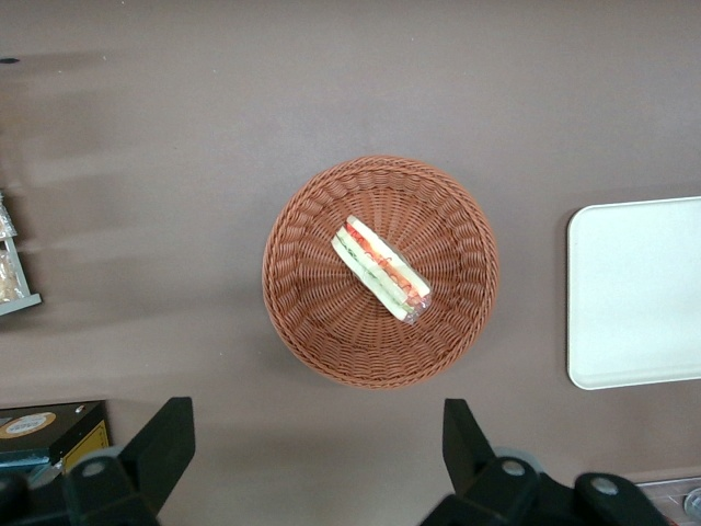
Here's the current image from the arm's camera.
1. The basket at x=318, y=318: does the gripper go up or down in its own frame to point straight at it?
down
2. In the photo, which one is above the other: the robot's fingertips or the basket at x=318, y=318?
the basket at x=318, y=318
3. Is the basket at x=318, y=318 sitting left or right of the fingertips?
left
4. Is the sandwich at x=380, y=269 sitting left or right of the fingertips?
right
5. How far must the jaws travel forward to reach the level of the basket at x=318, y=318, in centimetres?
roughly 40.2 cm
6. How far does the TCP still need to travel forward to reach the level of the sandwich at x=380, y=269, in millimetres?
roughly 321 mm
